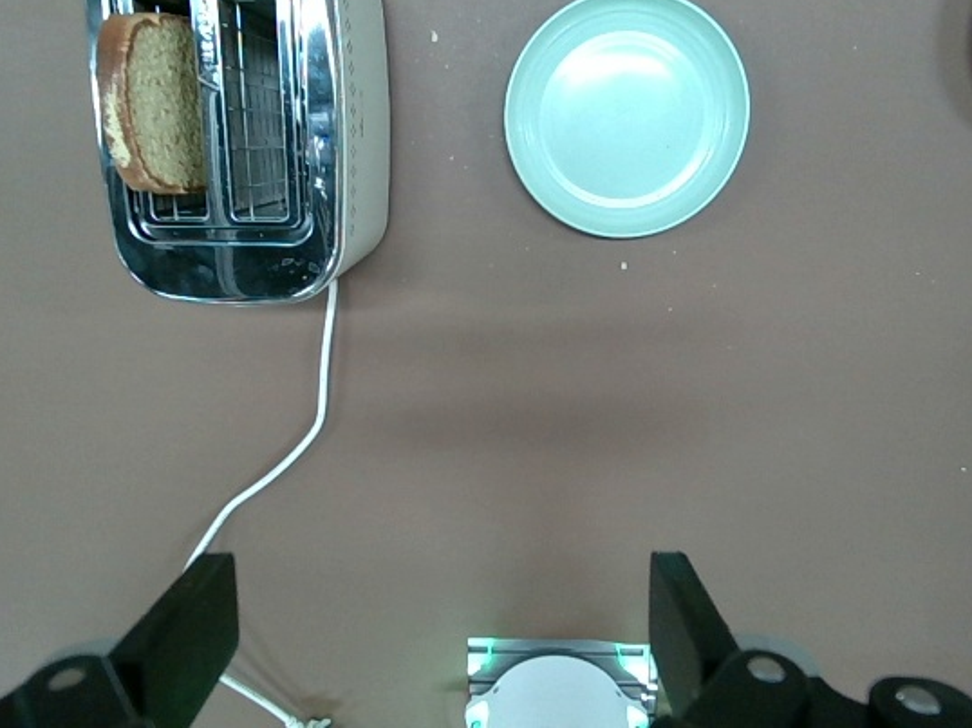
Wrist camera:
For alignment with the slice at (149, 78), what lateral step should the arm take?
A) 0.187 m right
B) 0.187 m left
B
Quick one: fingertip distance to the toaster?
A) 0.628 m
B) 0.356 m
B
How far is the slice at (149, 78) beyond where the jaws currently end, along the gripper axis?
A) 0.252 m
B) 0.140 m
A
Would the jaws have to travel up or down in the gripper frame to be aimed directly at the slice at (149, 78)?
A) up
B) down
A
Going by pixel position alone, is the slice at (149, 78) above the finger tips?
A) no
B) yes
B
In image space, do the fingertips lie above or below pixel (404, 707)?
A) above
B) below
A
